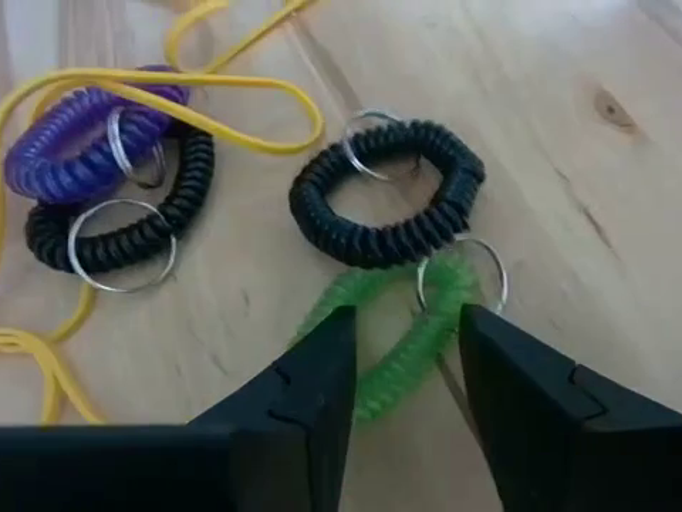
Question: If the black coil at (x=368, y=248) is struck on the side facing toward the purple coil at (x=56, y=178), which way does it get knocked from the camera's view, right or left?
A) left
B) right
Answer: B

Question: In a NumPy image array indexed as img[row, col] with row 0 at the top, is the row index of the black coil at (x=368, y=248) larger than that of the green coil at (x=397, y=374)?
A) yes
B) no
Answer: B

